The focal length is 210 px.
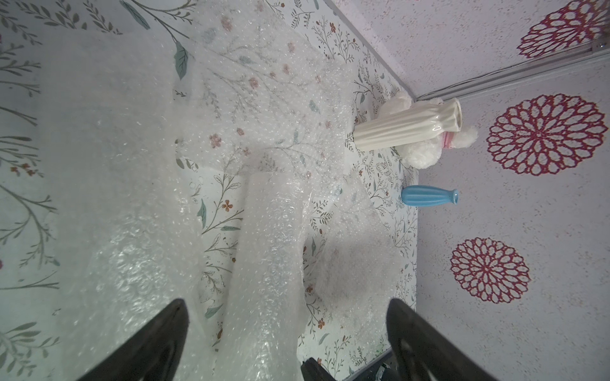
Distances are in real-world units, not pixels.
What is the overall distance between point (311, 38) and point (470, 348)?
2.978 feet

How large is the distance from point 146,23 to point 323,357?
51.6 cm

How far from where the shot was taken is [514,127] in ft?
2.039

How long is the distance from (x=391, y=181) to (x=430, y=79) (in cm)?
38.5

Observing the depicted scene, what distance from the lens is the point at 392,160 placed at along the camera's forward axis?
0.589 metres

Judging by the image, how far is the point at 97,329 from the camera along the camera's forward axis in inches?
4.95

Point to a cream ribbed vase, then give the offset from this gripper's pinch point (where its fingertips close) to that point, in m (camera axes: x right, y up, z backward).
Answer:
(406, 129), offset (0.216, 0.155, -0.301)

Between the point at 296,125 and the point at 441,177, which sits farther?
the point at 441,177

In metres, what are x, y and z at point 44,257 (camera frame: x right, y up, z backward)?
(-0.198, -0.052, -0.171)

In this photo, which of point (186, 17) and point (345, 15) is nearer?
point (186, 17)

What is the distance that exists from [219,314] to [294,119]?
0.279m

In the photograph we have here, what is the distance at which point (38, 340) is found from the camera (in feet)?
0.551

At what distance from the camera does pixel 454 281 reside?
0.686 m

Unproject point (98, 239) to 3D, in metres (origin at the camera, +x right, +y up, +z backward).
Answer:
(-0.119, -0.030, -0.132)

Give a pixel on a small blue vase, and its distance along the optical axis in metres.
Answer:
(429, 196), 0.585 metres

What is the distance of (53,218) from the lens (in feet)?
0.575

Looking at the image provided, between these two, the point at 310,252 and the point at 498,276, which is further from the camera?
the point at 498,276

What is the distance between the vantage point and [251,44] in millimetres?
299

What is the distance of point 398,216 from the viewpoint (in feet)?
2.000
